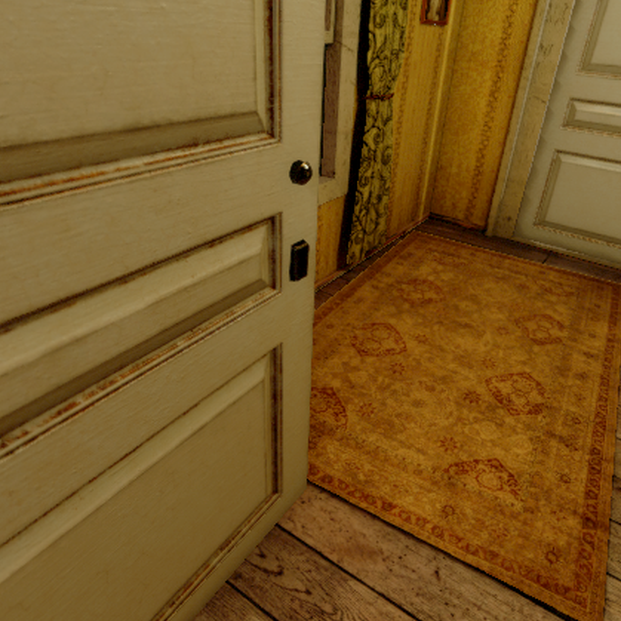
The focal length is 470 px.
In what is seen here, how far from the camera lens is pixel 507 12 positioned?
3.26 metres

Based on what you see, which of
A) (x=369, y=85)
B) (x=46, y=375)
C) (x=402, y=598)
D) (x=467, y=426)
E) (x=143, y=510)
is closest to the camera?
(x=46, y=375)

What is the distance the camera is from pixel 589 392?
89.0 inches

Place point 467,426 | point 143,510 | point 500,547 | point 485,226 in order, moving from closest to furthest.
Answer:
point 143,510, point 500,547, point 467,426, point 485,226

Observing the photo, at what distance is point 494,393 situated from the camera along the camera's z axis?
2242 mm

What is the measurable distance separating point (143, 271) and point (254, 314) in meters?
0.33

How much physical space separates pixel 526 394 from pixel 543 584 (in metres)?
0.94

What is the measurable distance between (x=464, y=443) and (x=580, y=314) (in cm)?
150

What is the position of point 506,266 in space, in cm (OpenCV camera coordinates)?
(148, -34, 345)

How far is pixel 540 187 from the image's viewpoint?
3.65m

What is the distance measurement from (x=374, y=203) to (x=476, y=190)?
132 cm

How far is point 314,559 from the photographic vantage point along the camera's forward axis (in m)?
1.57

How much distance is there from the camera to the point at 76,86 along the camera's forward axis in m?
0.65

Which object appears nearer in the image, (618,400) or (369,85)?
(618,400)

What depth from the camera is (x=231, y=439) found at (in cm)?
124

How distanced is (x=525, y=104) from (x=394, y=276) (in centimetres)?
169

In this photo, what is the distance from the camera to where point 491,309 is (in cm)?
292

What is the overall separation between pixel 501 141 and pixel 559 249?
3.28 ft

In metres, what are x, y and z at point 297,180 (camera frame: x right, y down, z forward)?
(-0.03, -0.29, 1.06)

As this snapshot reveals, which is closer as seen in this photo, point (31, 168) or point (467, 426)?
point (31, 168)

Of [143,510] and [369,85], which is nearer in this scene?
[143,510]

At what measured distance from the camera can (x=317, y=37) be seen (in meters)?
0.98

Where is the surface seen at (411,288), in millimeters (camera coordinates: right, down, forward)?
(681, -151, 3116)
